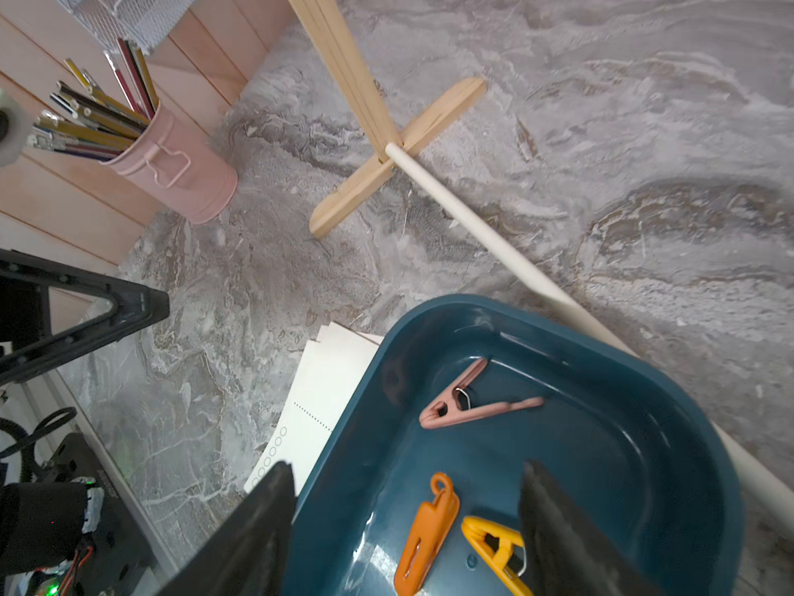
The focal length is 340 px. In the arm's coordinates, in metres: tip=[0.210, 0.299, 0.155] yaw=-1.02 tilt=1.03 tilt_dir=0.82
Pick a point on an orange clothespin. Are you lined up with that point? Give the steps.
Orange clothespin: pixel (436, 513)
Where the gripper would land if it went straight down: (504, 486)
Offset right in the picture ≈ -0.035 m
Offset up in the picture ≈ -0.014 m
Picture right, in the arm's axes = (cos(yaw), sin(yaw)) = (cos(-1.02), sin(-1.02)) = (0.523, -0.852)
Picture up, in the arm's axes = (-sin(yaw), cos(yaw)) = (0.852, 0.523)
Move = offset right * picture right + offset up * picture up = -0.035 * (0.523, -0.852) + (-0.014) * (0.852, 0.523) = (-0.030, 0.022) m
Target = tip + move = (0.210, 0.299) + (-0.030, 0.022) = (0.180, 0.321) m
Distance to move = sqrt((-0.030)^2 + 0.022^2) = 0.037 m
Lined up (within 0.02 m)? 0.037 >= 0.02, so no
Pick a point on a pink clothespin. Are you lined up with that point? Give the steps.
Pink clothespin: pixel (444, 413)
Where the gripper would land if it went straight down: (504, 486)
Offset right in the picture ≈ -0.035 m
Offset up in the picture ≈ 0.042 m
Picture right, in the arm's axes = (cos(yaw), sin(yaw)) = (cos(-1.02), sin(-1.02)) = (0.523, -0.852)
Picture up, in the arm's axes = (-sin(yaw), cos(yaw)) = (0.852, 0.523)
Move = offset right * picture right + offset up * picture up = -0.035 * (0.523, -0.852) + 0.042 * (0.852, 0.523) = (0.017, 0.052) m
Target = tip + move = (0.210, 0.299) + (0.017, 0.052) = (0.227, 0.351) m
Distance to move = sqrt(0.017^2 + 0.052^2) = 0.055 m
Lined up (within 0.02 m)? 0.055 >= 0.02, so no
